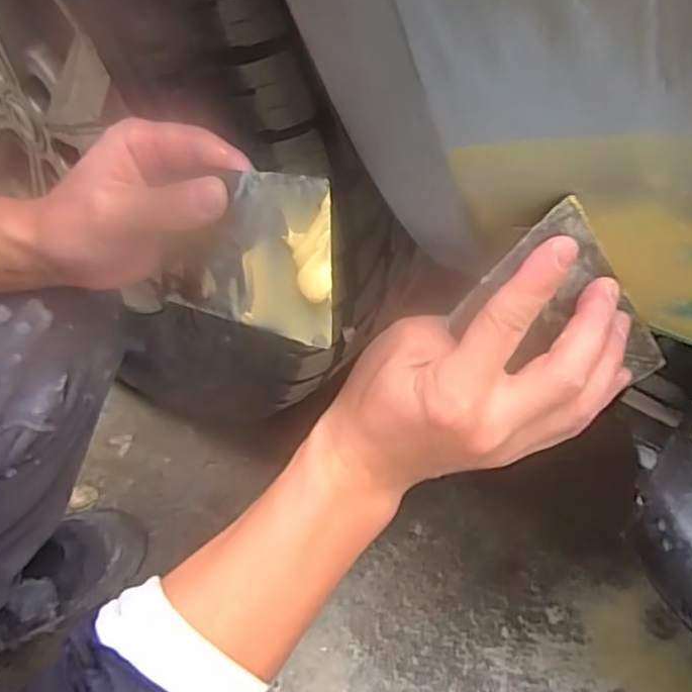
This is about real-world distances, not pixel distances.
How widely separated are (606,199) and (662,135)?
1.40 inches

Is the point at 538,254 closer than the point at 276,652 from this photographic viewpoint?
Yes

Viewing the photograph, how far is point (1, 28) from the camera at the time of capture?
54.5 centimetres

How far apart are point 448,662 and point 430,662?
1.5cm

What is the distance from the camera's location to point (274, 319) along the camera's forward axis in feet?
0.997

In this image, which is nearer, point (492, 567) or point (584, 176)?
point (584, 176)

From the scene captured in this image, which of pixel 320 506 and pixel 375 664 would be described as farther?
pixel 375 664

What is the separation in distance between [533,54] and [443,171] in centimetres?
6.5

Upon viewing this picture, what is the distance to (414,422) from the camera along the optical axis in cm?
28.6

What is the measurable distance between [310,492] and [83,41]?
354 mm

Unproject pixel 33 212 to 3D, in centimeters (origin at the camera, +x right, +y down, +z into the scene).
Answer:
(-15.4, -6.6, 32.4)

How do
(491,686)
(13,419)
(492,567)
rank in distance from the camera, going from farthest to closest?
(492,567), (491,686), (13,419)

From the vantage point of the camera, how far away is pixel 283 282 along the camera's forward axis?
0.294 metres

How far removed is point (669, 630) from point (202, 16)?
1.977 feet

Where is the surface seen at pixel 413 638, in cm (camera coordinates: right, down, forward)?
(6.0, 25.7, 61.6)

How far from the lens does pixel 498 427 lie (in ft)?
0.927

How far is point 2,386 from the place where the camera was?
0.402m

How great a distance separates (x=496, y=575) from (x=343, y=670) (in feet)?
0.533

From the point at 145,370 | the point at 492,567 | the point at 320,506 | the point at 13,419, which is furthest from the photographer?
the point at 145,370

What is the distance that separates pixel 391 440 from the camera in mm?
297

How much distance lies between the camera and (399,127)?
0.263m

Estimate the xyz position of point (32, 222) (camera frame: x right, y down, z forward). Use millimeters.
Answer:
(-154, -61, 324)

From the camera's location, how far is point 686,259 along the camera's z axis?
258mm
